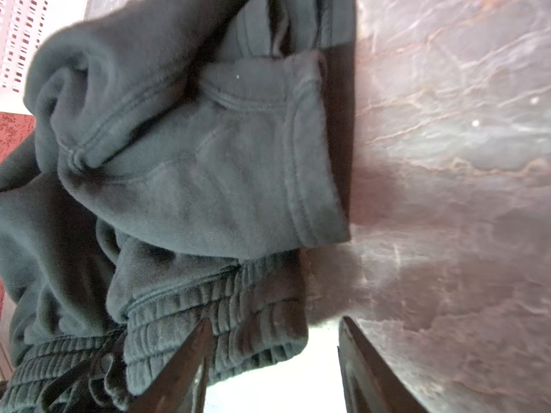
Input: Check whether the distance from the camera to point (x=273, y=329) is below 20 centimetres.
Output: yes
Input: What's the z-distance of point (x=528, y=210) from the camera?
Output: 9.0 centimetres
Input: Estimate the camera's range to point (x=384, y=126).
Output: 11.8 centimetres
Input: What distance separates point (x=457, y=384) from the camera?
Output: 9.6 centimetres
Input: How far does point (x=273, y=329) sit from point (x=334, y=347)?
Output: 3.8 centimetres
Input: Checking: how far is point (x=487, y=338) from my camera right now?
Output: 9.3 centimetres
